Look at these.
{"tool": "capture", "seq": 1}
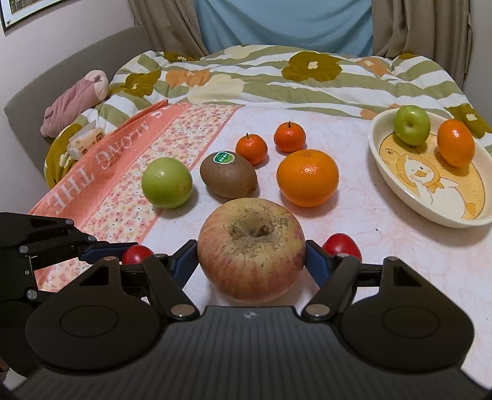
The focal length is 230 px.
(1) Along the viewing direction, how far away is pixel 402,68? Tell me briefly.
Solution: Pixel 402,68 lies at roughly 0.819 m from the camera.
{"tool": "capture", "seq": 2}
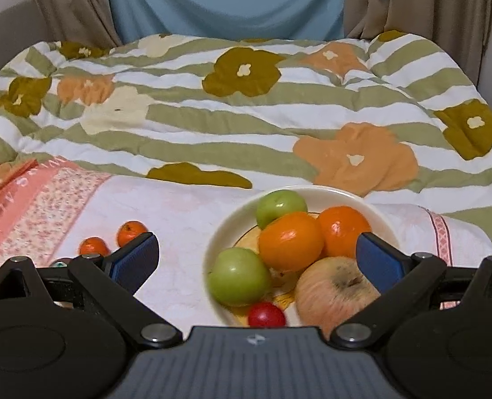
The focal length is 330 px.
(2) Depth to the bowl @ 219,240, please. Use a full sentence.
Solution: The camera sees the bowl @ 219,240 at a depth of 0.341 m.
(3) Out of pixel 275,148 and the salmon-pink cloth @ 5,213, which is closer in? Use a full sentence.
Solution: Of pixel 275,148 and the salmon-pink cloth @ 5,213, the lower depth value goes to the salmon-pink cloth @ 5,213.
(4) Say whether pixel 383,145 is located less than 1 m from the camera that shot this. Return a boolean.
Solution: true
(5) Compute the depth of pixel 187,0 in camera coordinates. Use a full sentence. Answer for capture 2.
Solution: Seen from the camera, pixel 187,0 lies at a depth of 1.345 m.
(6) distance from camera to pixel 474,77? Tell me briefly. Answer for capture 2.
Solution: The camera is separated from pixel 474,77 by 1.114 m.
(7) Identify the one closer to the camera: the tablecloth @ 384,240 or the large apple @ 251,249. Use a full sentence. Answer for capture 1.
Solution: Weighing the tablecloth @ 384,240 against the large apple @ 251,249 for camera distance, the nearer is the large apple.
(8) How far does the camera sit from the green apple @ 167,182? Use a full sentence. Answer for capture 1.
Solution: The green apple @ 167,182 has a depth from the camera of 0.217 m.
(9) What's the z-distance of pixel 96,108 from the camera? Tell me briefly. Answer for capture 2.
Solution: The range from the camera to pixel 96,108 is 0.973 m.
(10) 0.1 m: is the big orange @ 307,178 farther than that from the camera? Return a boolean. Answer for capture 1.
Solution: true
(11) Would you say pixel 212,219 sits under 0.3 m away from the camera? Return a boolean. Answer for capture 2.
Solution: false
